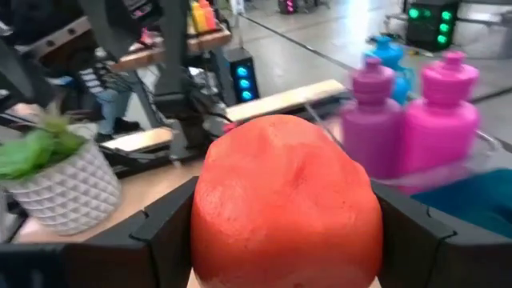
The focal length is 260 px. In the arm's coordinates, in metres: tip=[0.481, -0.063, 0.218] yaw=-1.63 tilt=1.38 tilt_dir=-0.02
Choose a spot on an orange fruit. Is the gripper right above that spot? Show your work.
Orange fruit: at (284, 200)
Spot straight below the gripper: (279, 186)
Gap right in the picture ~ 0.003 m
Gap up in the picture ~ -0.032 m
Picture right, in the arm's axes = (cos(yaw), sin(yaw)) = (cos(-1.63), sin(-1.63)) = (-0.059, -0.998)
Picture up, in the arm's axes = (-sin(yaw), cos(yaw)) = (0.998, -0.059)
Move = gap right * picture right + gap up * picture up = 0.003 * (-0.059, -0.998) + (-0.032) * (0.998, -0.059) = (-0.032, -0.001) m
New position = tip + move = (0.481, -0.063) + (-0.032, -0.001) = (0.449, -0.064) m
Length of the move = sqrt((-0.032)**2 + (-0.001)**2) = 0.032 m
Lined up (within 0.02 m)? 0.032 >= 0.02, so no
